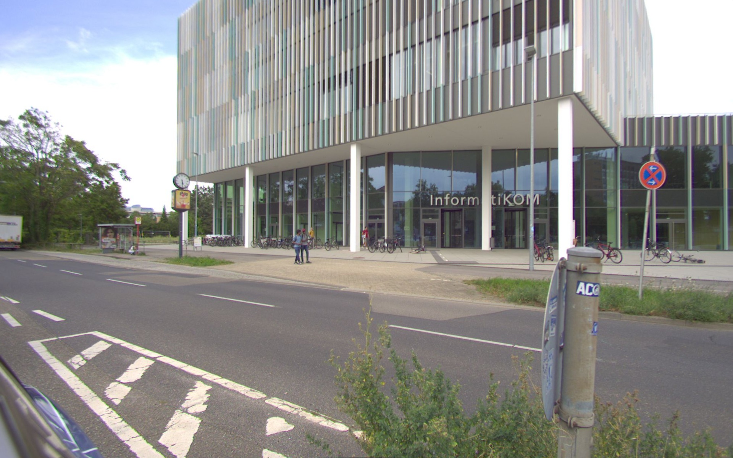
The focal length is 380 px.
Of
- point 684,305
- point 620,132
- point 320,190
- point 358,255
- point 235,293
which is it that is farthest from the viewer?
point 320,190

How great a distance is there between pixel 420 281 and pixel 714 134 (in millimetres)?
30213

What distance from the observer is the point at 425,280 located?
13.1 meters

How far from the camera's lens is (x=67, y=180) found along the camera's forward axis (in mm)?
45972

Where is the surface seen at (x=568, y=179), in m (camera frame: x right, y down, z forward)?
(10.32, -2.31, 18.93)

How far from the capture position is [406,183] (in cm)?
3151

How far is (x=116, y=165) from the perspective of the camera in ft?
160

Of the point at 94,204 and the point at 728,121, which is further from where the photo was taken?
the point at 94,204

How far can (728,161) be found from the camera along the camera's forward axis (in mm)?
28097

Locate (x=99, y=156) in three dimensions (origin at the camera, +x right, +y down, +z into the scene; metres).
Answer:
(-32.53, -8.61, 47.50)

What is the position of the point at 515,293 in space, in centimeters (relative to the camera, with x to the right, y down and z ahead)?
(392, 163, 968)

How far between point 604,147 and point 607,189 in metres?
3.21

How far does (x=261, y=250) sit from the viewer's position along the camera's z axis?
113 feet

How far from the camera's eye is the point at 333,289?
11861mm

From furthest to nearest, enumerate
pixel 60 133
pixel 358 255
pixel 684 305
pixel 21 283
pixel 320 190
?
pixel 320 190, pixel 60 133, pixel 358 255, pixel 21 283, pixel 684 305

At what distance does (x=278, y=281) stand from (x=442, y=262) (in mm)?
9258

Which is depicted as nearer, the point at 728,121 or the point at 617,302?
the point at 617,302

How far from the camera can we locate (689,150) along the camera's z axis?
28.6m

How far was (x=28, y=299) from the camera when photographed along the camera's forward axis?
9.22 m

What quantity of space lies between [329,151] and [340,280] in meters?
19.4

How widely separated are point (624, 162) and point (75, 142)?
63.1 m

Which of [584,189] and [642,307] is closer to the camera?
[642,307]

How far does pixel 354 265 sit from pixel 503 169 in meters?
26.3
